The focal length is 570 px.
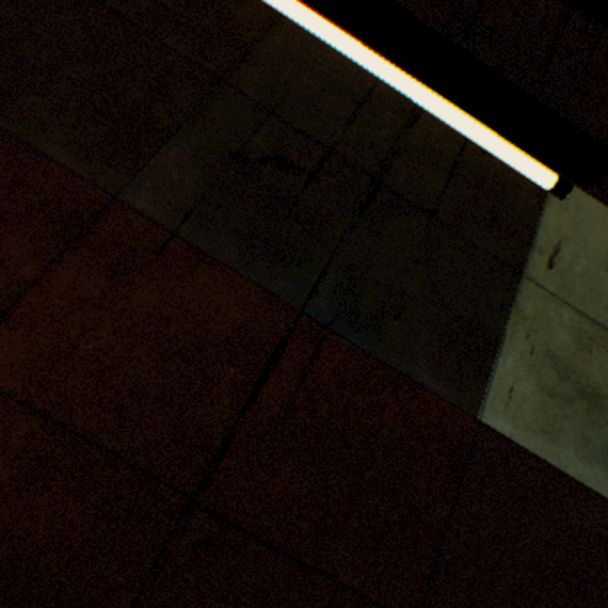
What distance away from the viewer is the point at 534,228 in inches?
208

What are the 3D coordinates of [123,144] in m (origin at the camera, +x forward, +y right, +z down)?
(4.19, -1.29, -1.13)

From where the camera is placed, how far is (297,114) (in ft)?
16.2

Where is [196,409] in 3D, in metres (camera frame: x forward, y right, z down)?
(3.44, -0.66, 0.65)

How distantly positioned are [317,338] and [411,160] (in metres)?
2.10

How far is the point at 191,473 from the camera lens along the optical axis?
3252 millimetres

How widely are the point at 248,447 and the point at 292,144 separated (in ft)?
8.35

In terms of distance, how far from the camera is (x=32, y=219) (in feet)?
12.1

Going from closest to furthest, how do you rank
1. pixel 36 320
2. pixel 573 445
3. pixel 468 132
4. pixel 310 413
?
pixel 468 132 < pixel 36 320 < pixel 310 413 < pixel 573 445

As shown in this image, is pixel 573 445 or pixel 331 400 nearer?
pixel 331 400

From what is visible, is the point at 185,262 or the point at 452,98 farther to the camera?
the point at 185,262

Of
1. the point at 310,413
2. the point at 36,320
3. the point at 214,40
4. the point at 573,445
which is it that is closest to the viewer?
the point at 36,320

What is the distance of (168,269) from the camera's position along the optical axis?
3839 mm

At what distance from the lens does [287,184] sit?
4.54 metres

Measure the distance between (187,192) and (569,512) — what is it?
3593 mm

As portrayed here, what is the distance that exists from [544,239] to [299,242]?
2.45m

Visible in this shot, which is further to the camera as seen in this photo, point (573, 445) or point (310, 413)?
point (573, 445)

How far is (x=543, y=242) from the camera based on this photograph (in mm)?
5237

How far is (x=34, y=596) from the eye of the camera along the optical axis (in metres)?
2.73

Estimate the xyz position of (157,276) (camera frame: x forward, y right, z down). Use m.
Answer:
(3.79, -0.97, -0.17)

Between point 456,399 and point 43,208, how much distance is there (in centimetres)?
310

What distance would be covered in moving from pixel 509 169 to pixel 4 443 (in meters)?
4.84

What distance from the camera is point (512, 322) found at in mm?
4649
